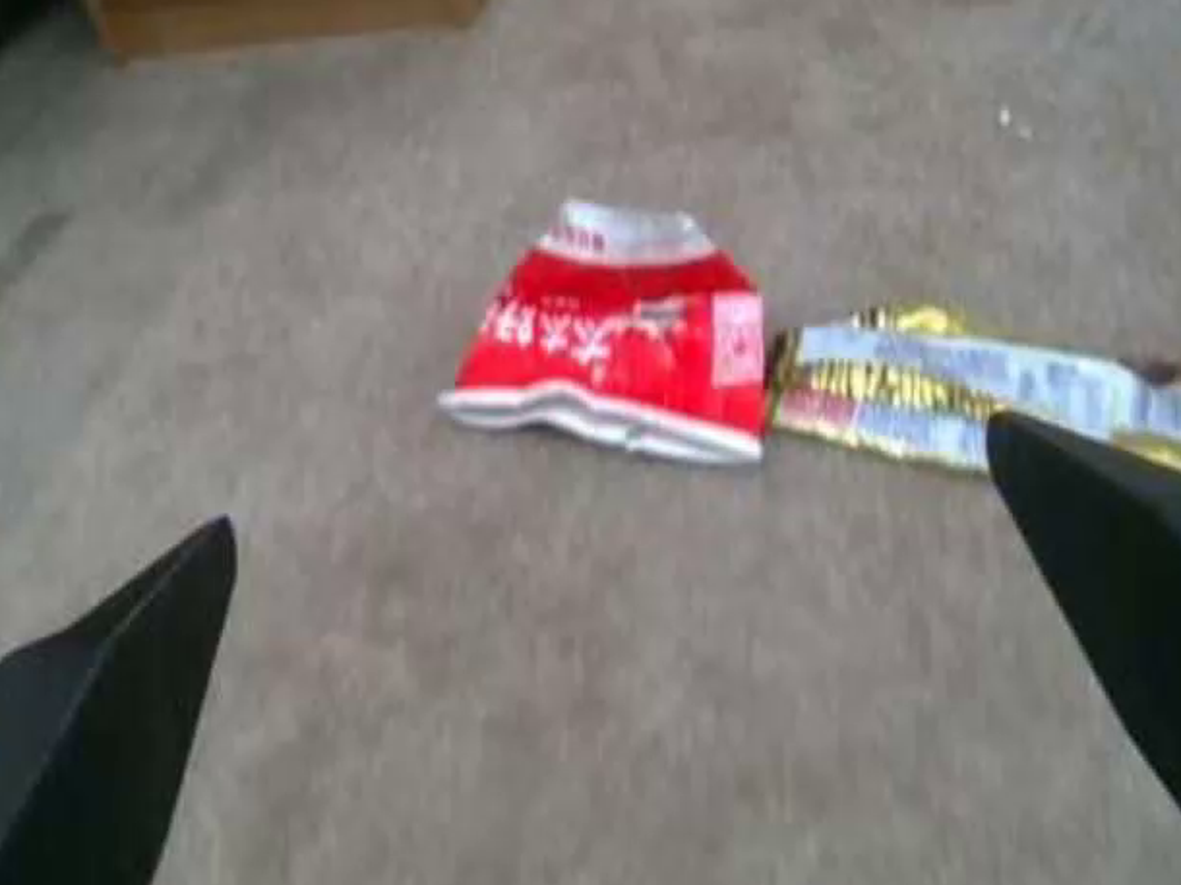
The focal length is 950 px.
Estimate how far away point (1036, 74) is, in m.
0.563
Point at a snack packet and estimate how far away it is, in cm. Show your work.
Pixel: (622, 335)
Edge pixels: (488, 306), (763, 349)
Span in the image = sqrt((763 - 488)**2 + (349 - 306)**2) = 278 px
True span ~ 14.5 cm
Distance from the camera = focal length * true span / span in the image = 950 * 14.5 / 278 = 49.6 cm
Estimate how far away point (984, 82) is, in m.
0.570
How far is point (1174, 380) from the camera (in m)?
0.393
